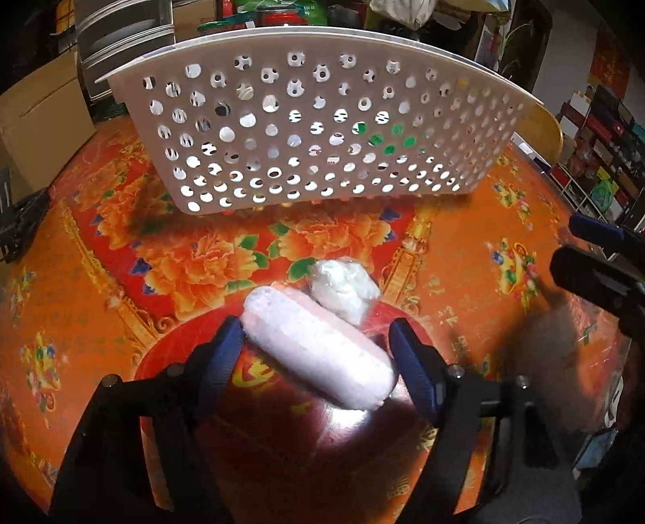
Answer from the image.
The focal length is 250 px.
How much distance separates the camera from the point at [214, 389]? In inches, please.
approx. 3.1 in
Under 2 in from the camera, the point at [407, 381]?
no
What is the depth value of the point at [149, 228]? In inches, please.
approx. 6.7 in
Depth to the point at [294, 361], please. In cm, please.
approx. 10.1 cm
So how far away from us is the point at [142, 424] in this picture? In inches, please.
approx. 3.5 in
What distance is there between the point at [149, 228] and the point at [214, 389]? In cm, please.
approx. 15.1 cm
